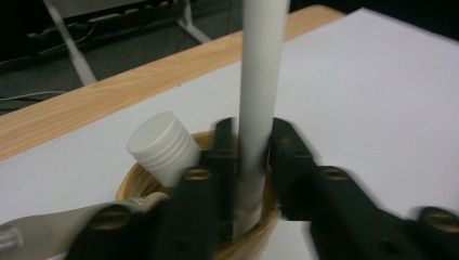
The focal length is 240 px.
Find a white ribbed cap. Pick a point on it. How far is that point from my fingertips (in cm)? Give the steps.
Where the fingertips would meet: pixel (249, 145), depth: about 11.4 cm
White ribbed cap: pixel (164, 146), depth: about 9.6 cm
Ahead = object depth - fingertip depth = 9.6 - 11.4 = -1.8 cm
Right of the fingertips: about -3.6 cm
Down from the fingertips: about -0.1 cm
Distance = sqrt(ahead^2 + right^2 + down^2) = sqrt((-1.8)^2 + (-3.6)^2 + (-0.1)^2) = 4.0 cm
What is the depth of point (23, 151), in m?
0.24
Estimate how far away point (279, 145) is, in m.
0.08
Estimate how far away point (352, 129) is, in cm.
24.2
